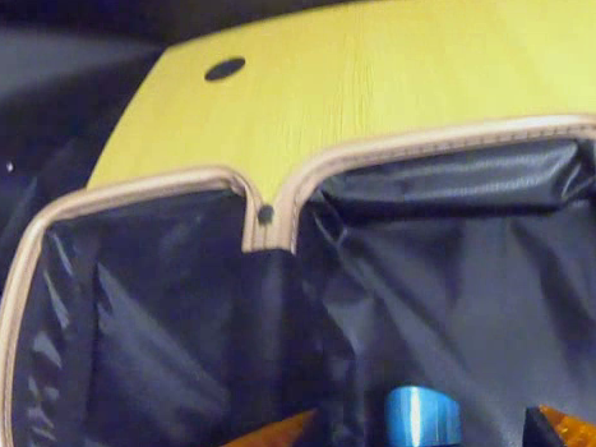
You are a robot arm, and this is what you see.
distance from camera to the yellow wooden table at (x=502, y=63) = 33 centimetres.
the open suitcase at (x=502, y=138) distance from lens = 22 centimetres.
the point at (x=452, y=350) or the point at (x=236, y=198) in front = The point at (x=452, y=350).
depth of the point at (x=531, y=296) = 20 centimetres.
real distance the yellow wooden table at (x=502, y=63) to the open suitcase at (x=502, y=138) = 18 centimetres.
